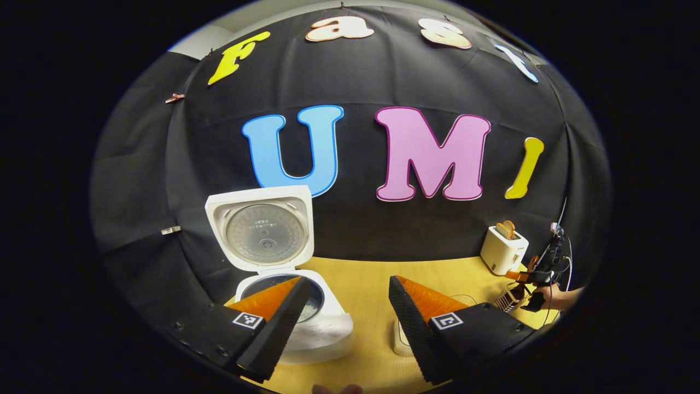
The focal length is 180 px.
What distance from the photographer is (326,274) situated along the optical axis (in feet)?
2.071

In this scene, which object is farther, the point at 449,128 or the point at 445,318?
the point at 449,128

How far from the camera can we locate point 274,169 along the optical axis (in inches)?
20.32

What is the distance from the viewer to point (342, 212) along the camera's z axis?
57.6 cm

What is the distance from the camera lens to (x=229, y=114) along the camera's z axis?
44.5 cm

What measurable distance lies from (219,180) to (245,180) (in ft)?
0.512

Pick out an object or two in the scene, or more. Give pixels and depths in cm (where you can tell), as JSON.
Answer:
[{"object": "white plastic rice cooker", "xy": [306, 323], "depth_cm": 25.5}, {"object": "thin wire chopstick holder", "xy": [511, 298]}, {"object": "round silver metal plate", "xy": [265, 232], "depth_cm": 38.3}, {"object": "black cloth wall", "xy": [355, 230], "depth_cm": 61.0}]

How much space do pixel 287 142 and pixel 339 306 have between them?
0.516m

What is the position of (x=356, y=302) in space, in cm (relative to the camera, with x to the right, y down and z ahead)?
(2.3, 36.5, 48.3)

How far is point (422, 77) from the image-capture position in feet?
1.118

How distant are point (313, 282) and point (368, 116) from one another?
0.514m

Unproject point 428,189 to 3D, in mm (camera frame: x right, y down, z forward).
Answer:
(239, -45, 493)

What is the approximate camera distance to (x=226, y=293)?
0.641m

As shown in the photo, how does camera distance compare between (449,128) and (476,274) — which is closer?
(449,128)

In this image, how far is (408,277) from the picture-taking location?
572 mm

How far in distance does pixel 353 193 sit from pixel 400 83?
400mm

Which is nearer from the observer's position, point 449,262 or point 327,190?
point 327,190

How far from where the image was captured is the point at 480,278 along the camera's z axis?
463mm
